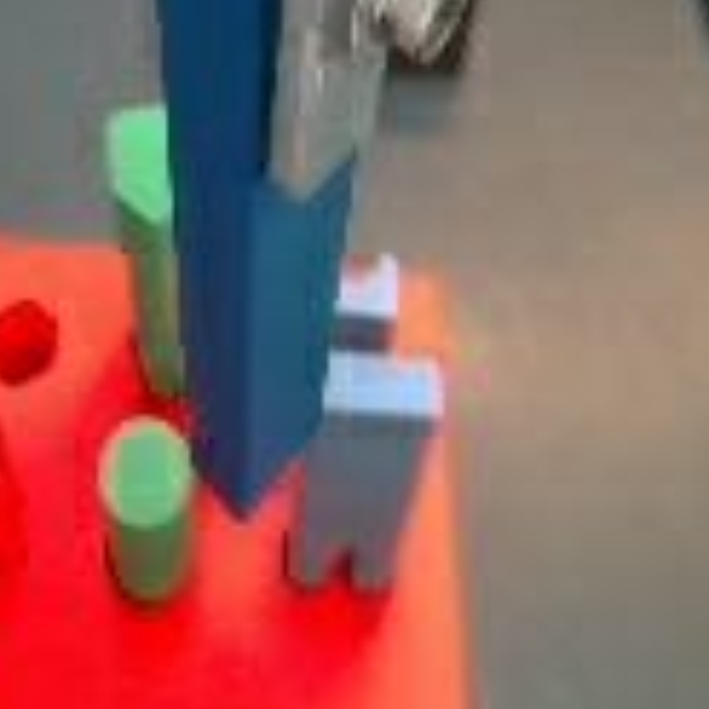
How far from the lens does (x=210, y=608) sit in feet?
1.16

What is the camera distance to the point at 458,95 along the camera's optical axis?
1.827 ft

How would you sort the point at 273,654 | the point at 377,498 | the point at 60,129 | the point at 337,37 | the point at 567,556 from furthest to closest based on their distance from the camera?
the point at 60,129 → the point at 567,556 → the point at 273,654 → the point at 377,498 → the point at 337,37

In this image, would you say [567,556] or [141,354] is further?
[567,556]

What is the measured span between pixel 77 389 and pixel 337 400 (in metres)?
0.15

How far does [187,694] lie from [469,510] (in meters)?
0.16

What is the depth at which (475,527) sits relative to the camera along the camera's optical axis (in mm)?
440

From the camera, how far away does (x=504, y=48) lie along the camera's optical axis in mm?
579

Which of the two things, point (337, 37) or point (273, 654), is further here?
point (273, 654)

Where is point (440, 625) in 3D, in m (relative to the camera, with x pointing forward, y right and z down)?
(0.365, 0.032, 0.078)

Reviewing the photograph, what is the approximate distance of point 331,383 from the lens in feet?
0.93

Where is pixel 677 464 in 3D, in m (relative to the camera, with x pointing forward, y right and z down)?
(0.470, 0.152, 0.038)

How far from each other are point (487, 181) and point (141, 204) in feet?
0.90

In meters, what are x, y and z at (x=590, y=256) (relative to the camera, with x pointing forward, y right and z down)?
(0.517, 0.126, -0.041)

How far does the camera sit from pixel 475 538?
437 millimetres

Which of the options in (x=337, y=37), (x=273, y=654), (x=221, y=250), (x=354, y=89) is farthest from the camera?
(x=273, y=654)

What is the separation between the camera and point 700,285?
20.38 inches

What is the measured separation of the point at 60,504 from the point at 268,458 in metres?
0.17

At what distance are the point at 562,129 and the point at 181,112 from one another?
17.26 inches

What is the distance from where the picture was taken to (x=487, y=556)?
435 mm

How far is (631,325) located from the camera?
0.50m

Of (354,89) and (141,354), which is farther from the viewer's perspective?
(141,354)

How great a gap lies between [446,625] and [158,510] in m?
0.12
